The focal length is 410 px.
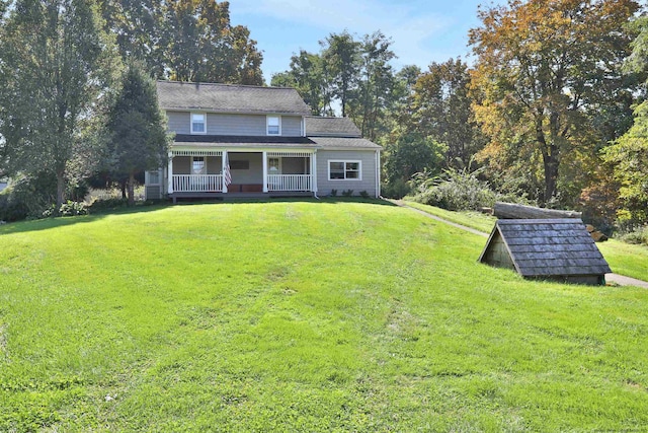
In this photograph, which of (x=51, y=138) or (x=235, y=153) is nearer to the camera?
(x=51, y=138)

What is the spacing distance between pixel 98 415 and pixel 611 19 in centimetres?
2849

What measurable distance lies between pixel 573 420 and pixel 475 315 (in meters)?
2.41

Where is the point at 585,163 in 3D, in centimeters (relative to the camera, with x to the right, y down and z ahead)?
(1516, -305, 2355)

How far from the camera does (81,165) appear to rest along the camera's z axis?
706 inches

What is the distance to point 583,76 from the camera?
2322 cm

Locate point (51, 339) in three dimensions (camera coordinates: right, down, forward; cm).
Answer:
(-340, 153, 507)

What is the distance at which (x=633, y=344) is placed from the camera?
5516 millimetres

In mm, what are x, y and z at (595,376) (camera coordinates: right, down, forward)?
(3126, 1839, 4676)

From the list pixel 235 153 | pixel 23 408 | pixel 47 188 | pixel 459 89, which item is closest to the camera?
pixel 23 408

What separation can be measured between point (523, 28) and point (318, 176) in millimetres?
14427

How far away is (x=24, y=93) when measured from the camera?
16766 mm

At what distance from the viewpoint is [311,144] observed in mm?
22094

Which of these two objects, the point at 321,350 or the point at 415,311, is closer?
the point at 321,350

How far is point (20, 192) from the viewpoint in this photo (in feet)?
62.2

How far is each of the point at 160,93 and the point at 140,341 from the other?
70.2 ft

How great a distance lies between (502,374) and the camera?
4.65 meters

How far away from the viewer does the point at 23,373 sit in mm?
4344

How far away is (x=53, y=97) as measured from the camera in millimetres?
17422

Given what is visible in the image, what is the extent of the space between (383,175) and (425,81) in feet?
34.7

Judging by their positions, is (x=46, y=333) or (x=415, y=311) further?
(x=415, y=311)

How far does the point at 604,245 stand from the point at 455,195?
29.1 feet

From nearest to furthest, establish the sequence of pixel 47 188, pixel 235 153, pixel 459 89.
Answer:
pixel 47 188 < pixel 235 153 < pixel 459 89
